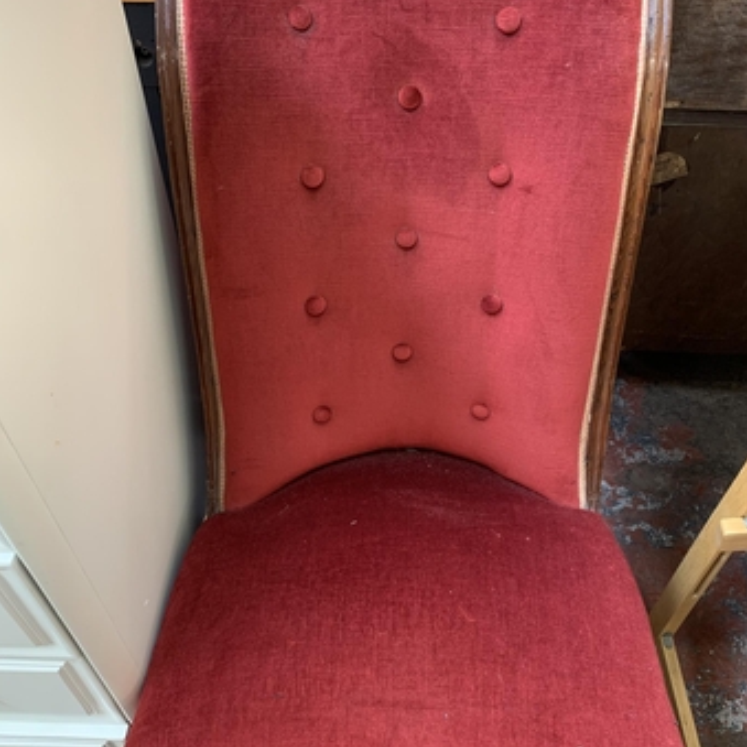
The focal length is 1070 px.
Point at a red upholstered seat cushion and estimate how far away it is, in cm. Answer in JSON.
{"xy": [404, 686], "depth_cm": 98.0}
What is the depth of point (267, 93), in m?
0.96
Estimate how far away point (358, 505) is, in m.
1.12
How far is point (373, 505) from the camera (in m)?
1.12
